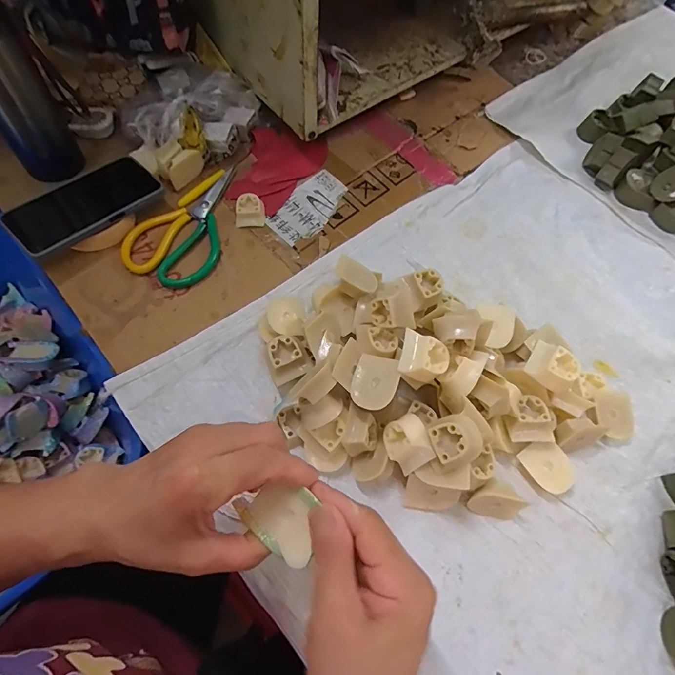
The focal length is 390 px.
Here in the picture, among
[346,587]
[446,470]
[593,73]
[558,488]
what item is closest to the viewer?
[346,587]

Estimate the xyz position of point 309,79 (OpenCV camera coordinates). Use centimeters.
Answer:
(-3.1, -29.3, 44.2)

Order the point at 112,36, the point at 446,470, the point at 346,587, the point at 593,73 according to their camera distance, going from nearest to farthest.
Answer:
1. the point at 346,587
2. the point at 446,470
3. the point at 112,36
4. the point at 593,73

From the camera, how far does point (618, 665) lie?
329 mm

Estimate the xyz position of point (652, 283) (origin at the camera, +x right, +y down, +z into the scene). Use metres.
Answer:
(0.390, -0.067, 0.484)

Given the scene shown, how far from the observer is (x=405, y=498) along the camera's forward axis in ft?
1.213

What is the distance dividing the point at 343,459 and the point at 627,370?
33.8 centimetres

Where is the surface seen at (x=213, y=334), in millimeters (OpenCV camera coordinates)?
(-135, -3, 425)

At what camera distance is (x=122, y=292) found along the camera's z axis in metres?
0.435

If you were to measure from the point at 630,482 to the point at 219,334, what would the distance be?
1.485 ft

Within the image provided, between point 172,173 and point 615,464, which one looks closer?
point 615,464

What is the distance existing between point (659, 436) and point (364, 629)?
0.397 meters

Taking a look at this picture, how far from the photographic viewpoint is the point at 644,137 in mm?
565

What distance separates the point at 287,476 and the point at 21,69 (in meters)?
0.538

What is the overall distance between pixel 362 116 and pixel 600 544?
0.602 m

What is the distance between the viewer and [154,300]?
440 millimetres

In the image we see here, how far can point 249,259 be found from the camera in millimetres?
478

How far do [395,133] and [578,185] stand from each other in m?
0.273

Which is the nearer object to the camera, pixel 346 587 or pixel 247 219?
pixel 346 587

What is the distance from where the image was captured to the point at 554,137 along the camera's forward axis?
0.599 m

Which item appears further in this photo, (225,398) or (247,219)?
(247,219)

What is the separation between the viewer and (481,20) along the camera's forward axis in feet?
1.882

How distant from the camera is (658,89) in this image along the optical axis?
60.9 centimetres
